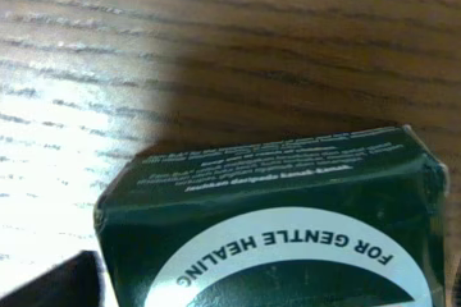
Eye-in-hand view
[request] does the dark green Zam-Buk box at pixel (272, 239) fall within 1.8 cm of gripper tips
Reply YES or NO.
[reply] NO
